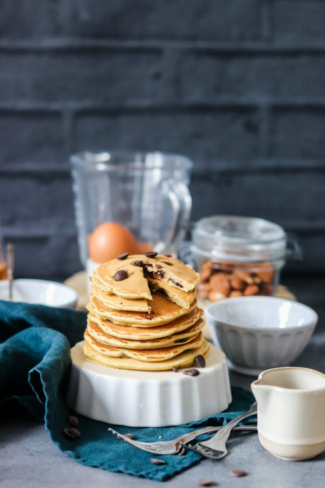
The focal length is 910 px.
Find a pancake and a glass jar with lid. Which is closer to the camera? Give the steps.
Pancake: pixel (146, 365), depth ~ 79.1 cm
Glass jar with lid: pixel (239, 256), depth ~ 106.4 cm
Comparison: 79.1 < 106.4
Closer to the camera: pancake
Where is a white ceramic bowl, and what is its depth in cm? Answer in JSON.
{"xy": [260, 331], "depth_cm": 89.2}
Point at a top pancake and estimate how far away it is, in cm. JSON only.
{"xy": [144, 271], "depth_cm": 83.0}
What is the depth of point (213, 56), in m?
1.313
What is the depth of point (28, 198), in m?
1.345
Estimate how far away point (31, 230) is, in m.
1.358
